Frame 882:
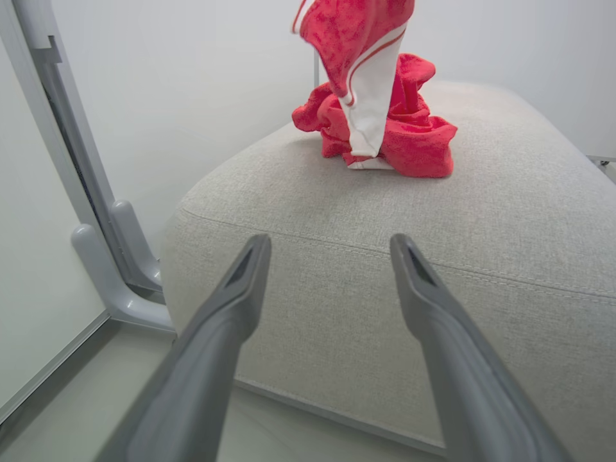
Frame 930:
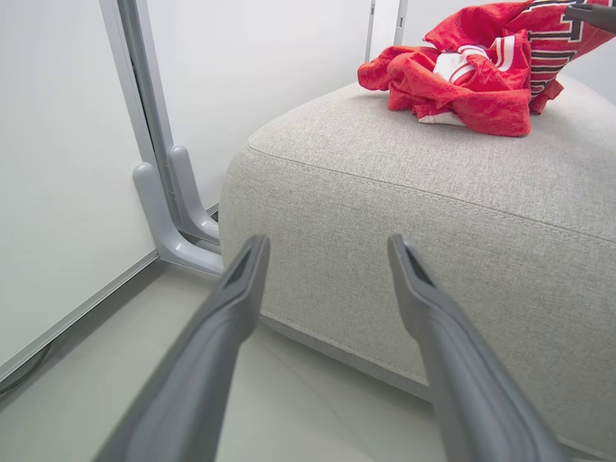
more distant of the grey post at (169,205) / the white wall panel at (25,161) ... grey post
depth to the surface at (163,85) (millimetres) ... 528
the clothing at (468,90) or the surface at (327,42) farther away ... surface at (327,42)
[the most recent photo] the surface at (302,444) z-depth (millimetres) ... 410
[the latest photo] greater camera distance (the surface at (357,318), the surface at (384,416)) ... surface at (384,416)
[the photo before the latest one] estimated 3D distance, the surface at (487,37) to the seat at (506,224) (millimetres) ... 1131
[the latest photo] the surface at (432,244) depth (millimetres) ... 264
